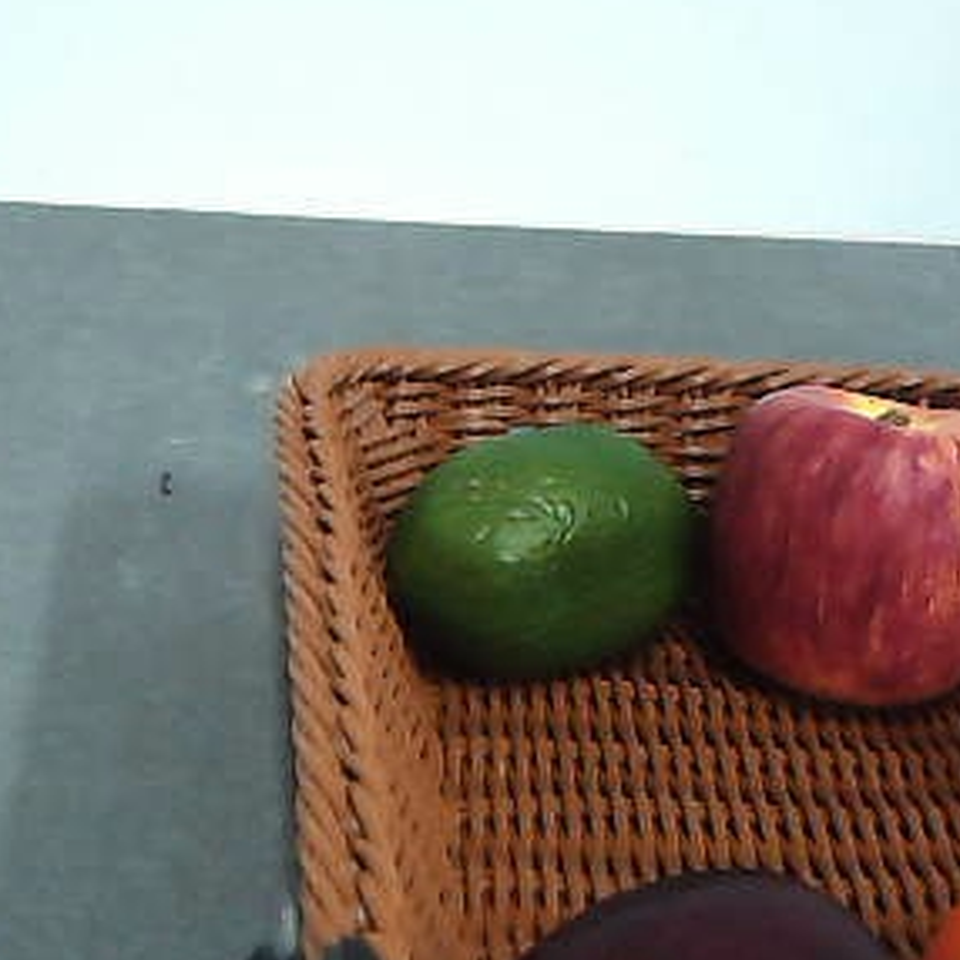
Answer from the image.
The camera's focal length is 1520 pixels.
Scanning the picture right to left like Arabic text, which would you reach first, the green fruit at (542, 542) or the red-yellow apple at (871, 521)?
the red-yellow apple
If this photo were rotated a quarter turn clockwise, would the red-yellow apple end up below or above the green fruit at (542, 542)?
below
